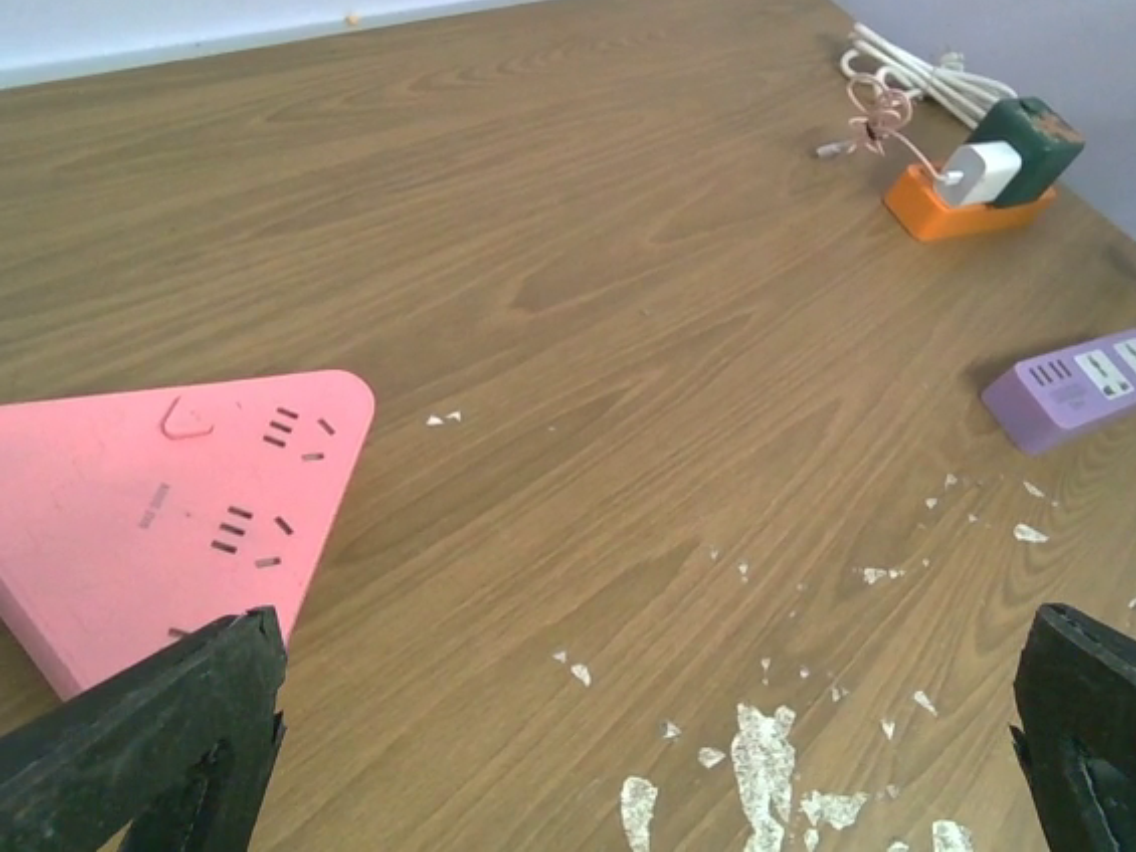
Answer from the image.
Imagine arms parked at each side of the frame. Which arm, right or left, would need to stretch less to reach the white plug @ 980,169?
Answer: right
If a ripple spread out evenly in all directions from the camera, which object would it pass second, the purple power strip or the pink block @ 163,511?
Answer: the purple power strip
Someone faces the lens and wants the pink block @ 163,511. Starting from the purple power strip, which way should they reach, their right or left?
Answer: right
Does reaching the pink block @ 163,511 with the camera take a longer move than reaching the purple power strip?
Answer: no
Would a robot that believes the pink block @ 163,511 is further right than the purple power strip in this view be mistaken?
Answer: yes
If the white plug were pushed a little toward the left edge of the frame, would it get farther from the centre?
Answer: no
